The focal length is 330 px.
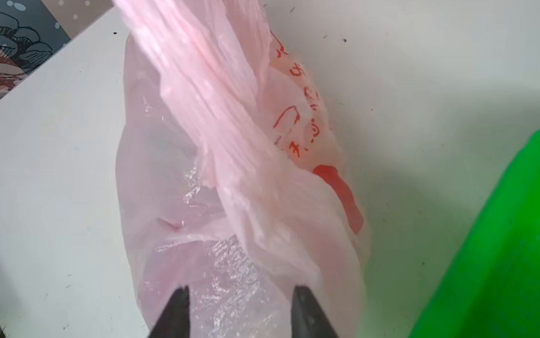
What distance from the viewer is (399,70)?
0.37 metres

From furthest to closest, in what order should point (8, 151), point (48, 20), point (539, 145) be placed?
point (48, 20) → point (8, 151) → point (539, 145)

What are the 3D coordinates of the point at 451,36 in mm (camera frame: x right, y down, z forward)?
(211, -146, 386)

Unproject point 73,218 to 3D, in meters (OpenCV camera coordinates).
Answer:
(-0.207, 0.048, 0.336)

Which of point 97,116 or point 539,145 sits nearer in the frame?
point 539,145

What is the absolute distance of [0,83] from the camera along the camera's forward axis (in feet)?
1.49

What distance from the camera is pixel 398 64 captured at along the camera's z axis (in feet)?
1.24

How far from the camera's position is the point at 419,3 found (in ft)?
1.34

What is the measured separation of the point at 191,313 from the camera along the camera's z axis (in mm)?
166

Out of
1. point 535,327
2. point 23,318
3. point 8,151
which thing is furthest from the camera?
point 8,151

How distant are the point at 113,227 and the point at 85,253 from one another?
34 millimetres

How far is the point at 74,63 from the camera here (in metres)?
0.42

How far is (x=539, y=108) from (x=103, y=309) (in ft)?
1.49

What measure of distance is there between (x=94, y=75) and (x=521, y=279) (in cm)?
48.7

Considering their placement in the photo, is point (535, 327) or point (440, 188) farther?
point (440, 188)

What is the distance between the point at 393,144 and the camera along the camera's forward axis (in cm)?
34.1

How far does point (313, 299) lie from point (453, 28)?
408 mm

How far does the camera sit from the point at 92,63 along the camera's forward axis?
16.39 inches

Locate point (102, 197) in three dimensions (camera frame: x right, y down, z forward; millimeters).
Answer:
(-180, 27, 343)

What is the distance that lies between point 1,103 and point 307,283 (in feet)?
1.58

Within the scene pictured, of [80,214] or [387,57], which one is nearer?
[80,214]

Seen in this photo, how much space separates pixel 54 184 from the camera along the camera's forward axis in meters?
0.35

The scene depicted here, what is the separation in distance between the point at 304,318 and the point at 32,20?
56.7 centimetres
